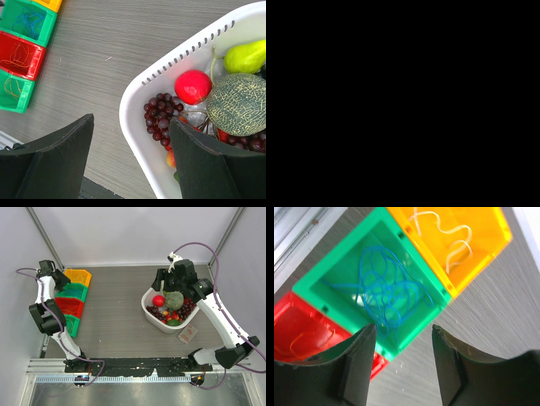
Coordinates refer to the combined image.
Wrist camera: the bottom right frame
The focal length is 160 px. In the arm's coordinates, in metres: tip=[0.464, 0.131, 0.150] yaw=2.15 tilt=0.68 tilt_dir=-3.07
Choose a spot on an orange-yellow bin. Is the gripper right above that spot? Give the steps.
Orange-yellow bin: pixel (498, 225)
Where the gripper would land: (376, 297)
Gap right in the picture ≈ 0.179 m
Gap up in the picture ≈ 0.107 m
Picture right, in the arm's axes = (cos(yaw), sin(yaw)) = (cos(2.15), sin(2.15)) = (-0.547, 0.837)
Picture up, in the arm's axes = (-sin(yaw), cos(yaw)) = (-0.837, -0.547)
Move = gap right · picture right + gap up · picture up = 0.179 · (-0.547, 0.837) + 0.107 · (-0.837, -0.547) = (-0.187, 0.091) m
New position = tip + move = (0.464, 0.131) + (-0.187, 0.091) = (0.277, 0.222) m
Distance to move = √((-0.187)² + 0.091²) = 0.208 m
Lined up (within 0.02 m)? 0.208 ≥ 0.02, so no
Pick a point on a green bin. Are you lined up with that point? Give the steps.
Green bin: pixel (410, 252)
Where the gripper would land: (376, 297)
Gap right in the picture ≈ 0.027 m
Gap up in the picture ≈ 0.066 m
Picture right, in the arm's axes = (cos(yaw), sin(yaw)) = (cos(2.15), sin(2.15)) = (-0.547, 0.837)
Picture up, in the arm's axes = (-sin(yaw), cos(yaw)) = (-0.837, -0.547)
Move = gap right · picture right + gap up · picture up = 0.027 · (-0.547, 0.837) + 0.066 · (-0.837, -0.547) = (-0.070, -0.014) m
New position = tip + move = (0.464, 0.131) + (-0.070, -0.014) = (0.394, 0.117) m
Distance to move = √((-0.070)² + (-0.014)²) = 0.071 m
Lined up (within 0.02 m)? 0.071 ≥ 0.02, so no
